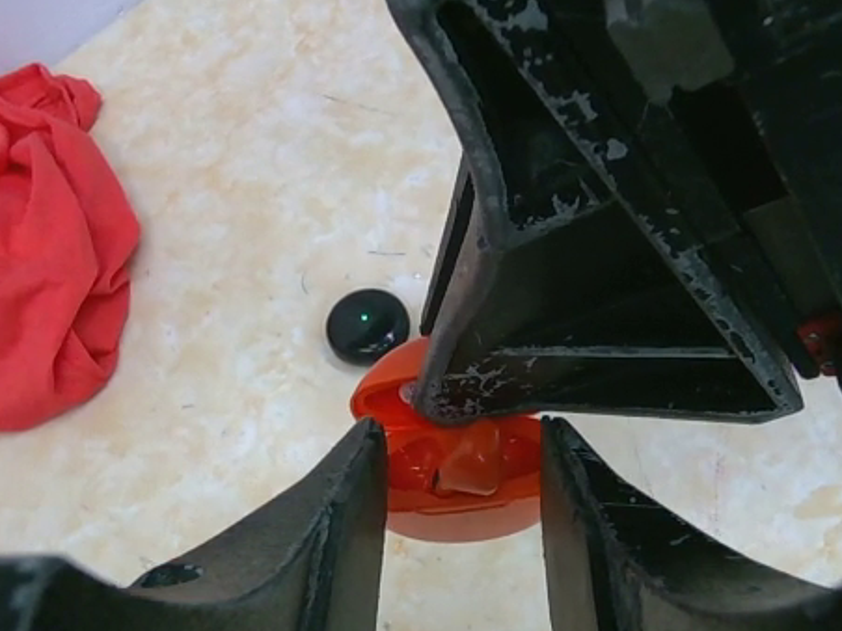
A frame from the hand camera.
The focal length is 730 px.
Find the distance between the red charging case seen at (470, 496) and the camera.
162mm

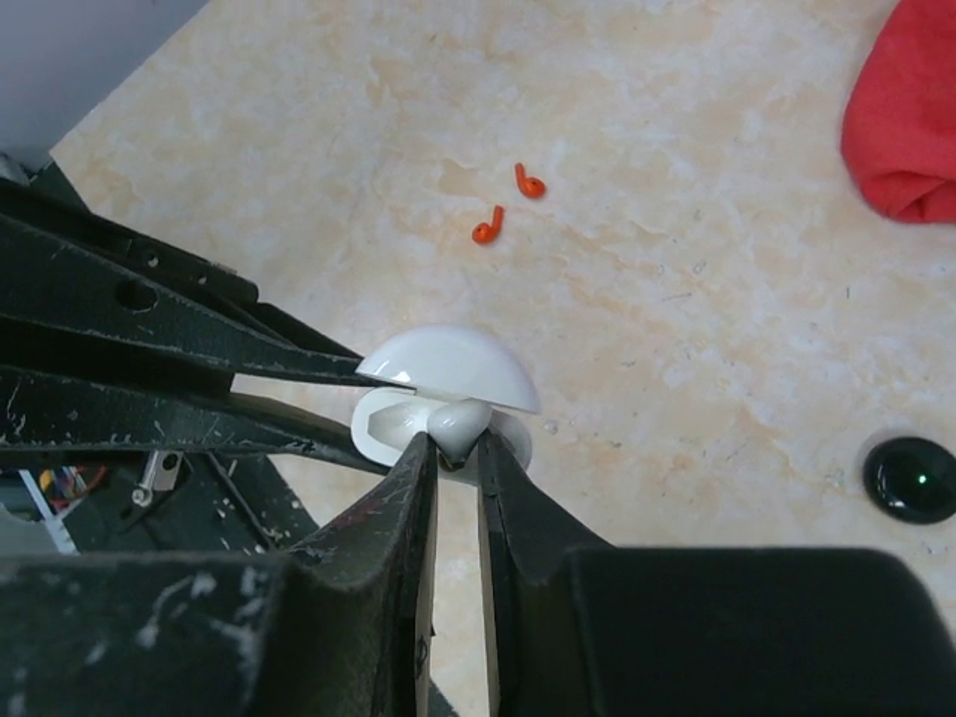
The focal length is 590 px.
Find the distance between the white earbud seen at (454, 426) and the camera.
140mm

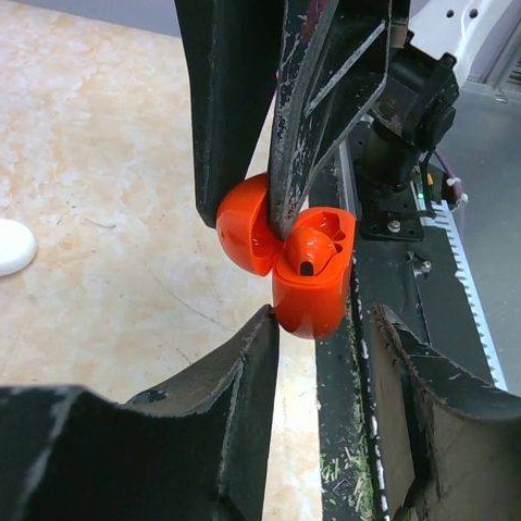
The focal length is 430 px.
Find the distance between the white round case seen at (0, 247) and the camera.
314mm

